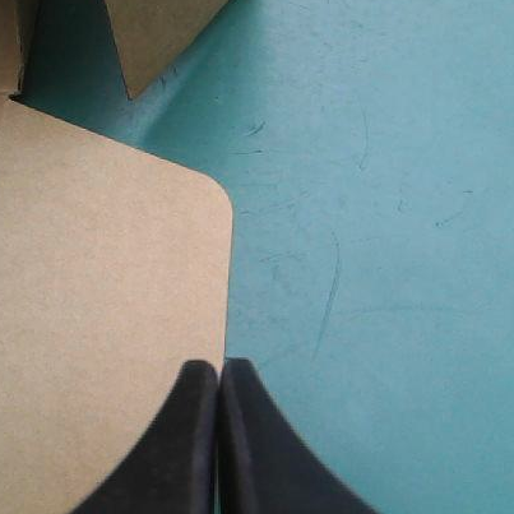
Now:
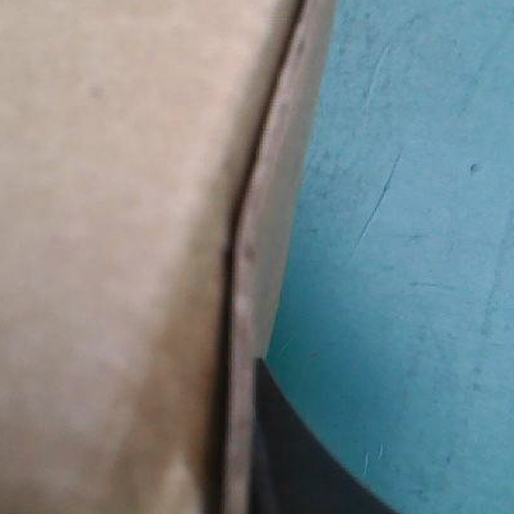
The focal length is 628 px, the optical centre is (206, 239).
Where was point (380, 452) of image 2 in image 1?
[179, 73]
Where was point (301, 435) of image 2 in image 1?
on the gripper
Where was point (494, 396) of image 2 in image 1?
[269, 5]
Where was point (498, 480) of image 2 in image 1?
[286, 69]
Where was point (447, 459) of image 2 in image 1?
[239, 64]
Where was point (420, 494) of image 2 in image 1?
[222, 98]
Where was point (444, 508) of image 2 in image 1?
[245, 104]
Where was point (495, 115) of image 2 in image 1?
out of view
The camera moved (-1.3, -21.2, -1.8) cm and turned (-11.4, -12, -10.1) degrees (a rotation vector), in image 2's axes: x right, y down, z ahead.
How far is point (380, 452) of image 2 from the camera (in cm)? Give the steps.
Match in image 1: (179, 73)
Lens distortion: small
Corrected for the turn = (179, 73) rotated by (11.4, 12, 10.1) degrees = (359, -65)
Disparity in y = -65 - 452 = -517 px
Pixels from centre = -65 - 239 = -304 px
Depth = (focal length * move down - pixels from centre * move ahead) / disparity = (628 * (-21.2) - (-304) * (-1.8)) / (-517) = (-13313.6 - 547.2) / (-517) = -13860.8 / (-517) = 26.8 cm
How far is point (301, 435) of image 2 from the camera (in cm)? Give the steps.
Match in image 1: it moves with the camera, so can't triangulate
Depth ~ 9.0 cm
